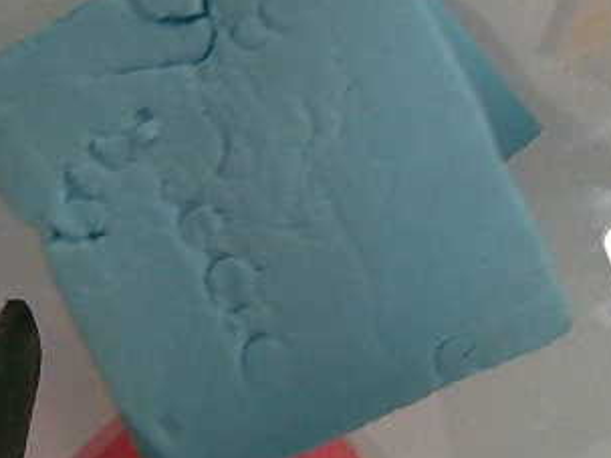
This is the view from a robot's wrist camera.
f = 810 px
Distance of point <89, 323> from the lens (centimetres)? 10.3
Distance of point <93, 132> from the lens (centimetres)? 10.0
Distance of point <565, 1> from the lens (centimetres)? 20.4
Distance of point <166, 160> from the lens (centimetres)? 9.9
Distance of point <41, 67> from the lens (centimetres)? 9.9
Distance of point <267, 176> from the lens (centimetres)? 9.8
